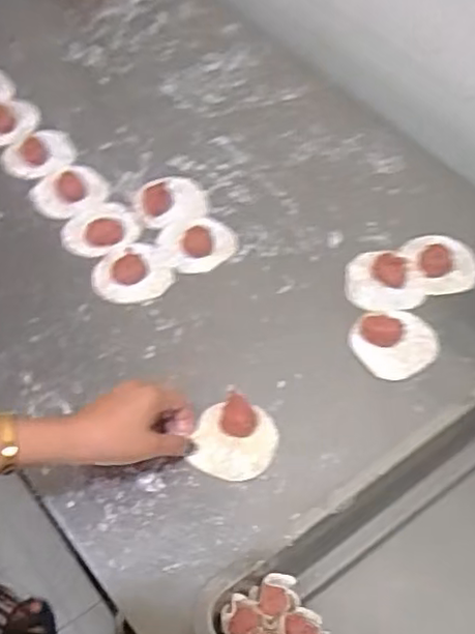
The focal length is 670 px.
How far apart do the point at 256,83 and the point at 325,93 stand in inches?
3.63

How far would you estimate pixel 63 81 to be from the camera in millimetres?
978

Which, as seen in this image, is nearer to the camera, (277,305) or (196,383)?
(196,383)

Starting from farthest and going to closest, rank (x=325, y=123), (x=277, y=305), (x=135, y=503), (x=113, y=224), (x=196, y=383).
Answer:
1. (x=325, y=123)
2. (x=113, y=224)
3. (x=277, y=305)
4. (x=196, y=383)
5. (x=135, y=503)

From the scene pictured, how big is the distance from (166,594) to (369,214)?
48.7 cm

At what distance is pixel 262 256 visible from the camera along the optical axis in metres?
0.767

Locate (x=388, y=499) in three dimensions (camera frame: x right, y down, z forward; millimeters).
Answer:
(131, 157, 562)

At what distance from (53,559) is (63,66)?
33.53 inches

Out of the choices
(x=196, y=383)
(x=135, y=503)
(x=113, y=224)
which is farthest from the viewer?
(x=113, y=224)

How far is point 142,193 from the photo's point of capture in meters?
0.824

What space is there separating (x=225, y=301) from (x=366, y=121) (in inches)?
13.49

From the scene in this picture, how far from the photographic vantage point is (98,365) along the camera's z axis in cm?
67.4

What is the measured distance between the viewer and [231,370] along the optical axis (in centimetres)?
66.7

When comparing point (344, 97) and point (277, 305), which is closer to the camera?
point (277, 305)

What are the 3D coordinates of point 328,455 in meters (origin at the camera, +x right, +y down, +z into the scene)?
(0.084, 0.128, 0.608)

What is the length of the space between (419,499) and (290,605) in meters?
0.165

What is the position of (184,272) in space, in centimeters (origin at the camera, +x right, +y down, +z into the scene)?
(-5.7, -4.4, 75.2)

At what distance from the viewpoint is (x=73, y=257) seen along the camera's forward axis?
2.501ft

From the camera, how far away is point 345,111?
0.934 meters

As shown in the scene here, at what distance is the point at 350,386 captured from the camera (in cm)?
65.5

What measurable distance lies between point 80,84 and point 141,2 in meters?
0.186

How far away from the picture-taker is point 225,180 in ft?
2.781

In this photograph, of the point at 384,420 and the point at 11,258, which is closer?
the point at 384,420
